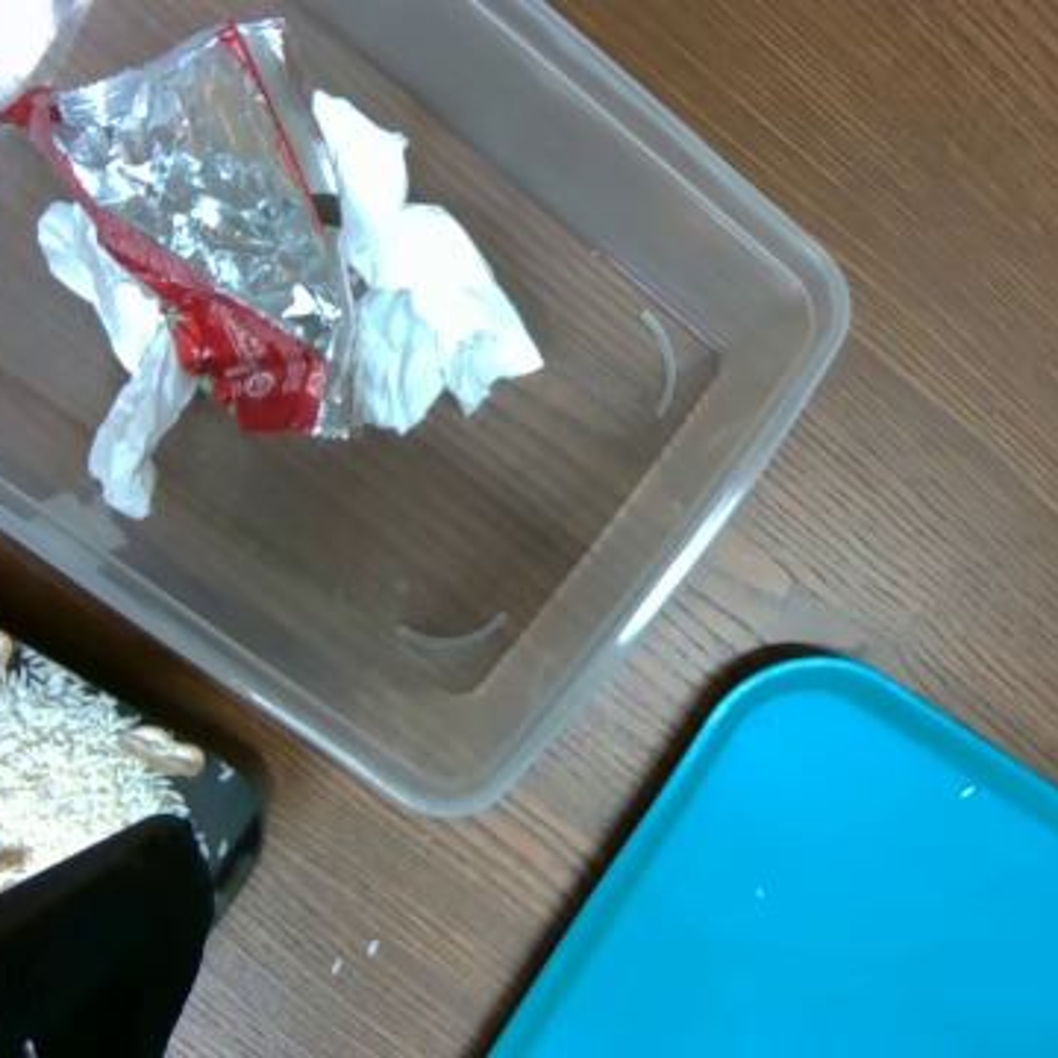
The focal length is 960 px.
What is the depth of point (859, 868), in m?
0.366
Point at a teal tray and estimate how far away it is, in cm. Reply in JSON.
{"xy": [847, 906], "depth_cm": 36.5}
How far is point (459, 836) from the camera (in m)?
0.344
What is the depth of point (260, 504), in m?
0.331
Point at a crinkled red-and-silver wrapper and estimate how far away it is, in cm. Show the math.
Position in the image: (180, 145)
Opposite edges: (140, 68), (266, 431)
Span in pixels = sqrt((266 - 140)^2 + (431 - 68)^2) = 384 px
True span ≈ 10.7 cm
Depth = focal length * true span / span in pixels = 960 * 10.7 / 384 = 26.8 cm
